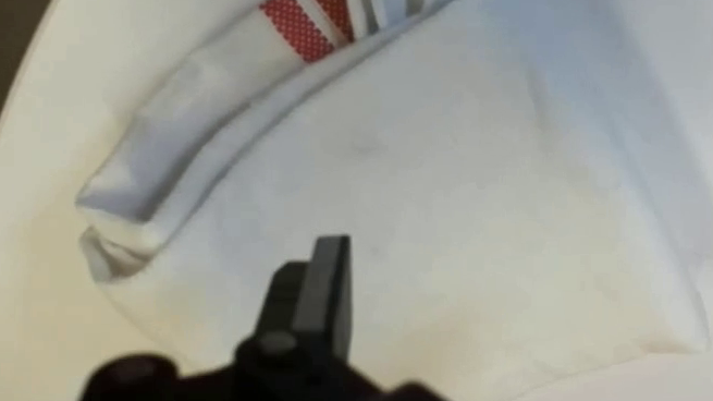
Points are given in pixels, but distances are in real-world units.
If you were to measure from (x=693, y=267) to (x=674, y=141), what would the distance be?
0.056 m

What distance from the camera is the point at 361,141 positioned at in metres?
0.281

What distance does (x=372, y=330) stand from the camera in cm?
32.5

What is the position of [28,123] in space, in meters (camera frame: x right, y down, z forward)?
(-0.117, -0.028, 0.295)

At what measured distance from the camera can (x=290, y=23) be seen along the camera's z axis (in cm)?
26.5

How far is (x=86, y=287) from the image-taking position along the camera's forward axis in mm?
331

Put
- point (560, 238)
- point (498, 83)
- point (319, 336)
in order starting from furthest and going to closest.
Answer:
point (560, 238)
point (498, 83)
point (319, 336)

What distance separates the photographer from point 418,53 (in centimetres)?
26.2

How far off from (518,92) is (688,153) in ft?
0.214

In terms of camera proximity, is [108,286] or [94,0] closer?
[94,0]

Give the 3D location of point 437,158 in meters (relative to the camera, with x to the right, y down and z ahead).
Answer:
(0.029, -0.015, 0.281)

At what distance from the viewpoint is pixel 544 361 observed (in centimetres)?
32.4

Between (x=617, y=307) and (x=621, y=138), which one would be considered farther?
(x=617, y=307)

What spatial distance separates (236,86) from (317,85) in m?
0.028

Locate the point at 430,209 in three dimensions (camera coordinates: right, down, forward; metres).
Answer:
(0.027, 0.003, 0.292)

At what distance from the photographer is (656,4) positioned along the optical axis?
0.809 ft

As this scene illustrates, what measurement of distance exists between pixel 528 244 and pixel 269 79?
0.112 m

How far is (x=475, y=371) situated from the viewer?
1.087 feet

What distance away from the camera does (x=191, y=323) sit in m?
0.329

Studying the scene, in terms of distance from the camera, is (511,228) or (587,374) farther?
(587,374)

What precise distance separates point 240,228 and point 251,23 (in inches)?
3.15

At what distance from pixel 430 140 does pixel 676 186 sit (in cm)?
9.0

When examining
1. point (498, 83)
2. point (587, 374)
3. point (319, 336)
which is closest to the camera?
point (319, 336)
